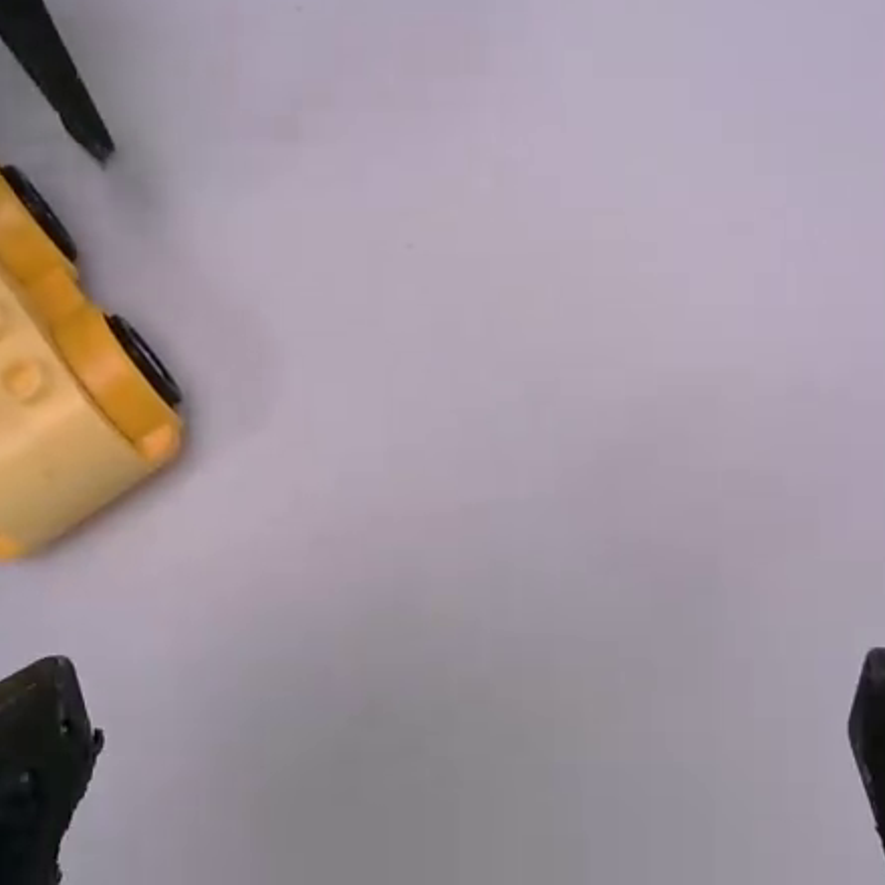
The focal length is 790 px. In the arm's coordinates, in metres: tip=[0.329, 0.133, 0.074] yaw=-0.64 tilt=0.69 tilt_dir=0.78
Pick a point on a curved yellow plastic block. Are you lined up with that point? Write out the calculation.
Curved yellow plastic block: at (27, 420)
Spot straight below the gripper: (420, 642)
Offset right in the image ≈ -0.086 m
Offset up in the image ≈ 0.049 m
Image right, in the arm's axes = (cos(yaw), sin(yaw)) = (cos(-0.64), sin(-0.64)) = (0.802, -0.597)
Image up, in the arm's axes = (-sin(yaw), cos(yaw)) = (0.597, 0.802)
Move = offset right × image right + offset up × image up = -0.086 × (0.802, -0.597) + 0.049 × (0.597, 0.802) = (-0.040, 0.091) m
New position = tip + move = (0.329, 0.133) + (-0.040, 0.091) = (0.289, 0.224) m
Length of the move = √((-0.040)² + 0.091²) = 0.099 m
Lined up (within 0.02 m)? 0.099 ≥ 0.02, so no
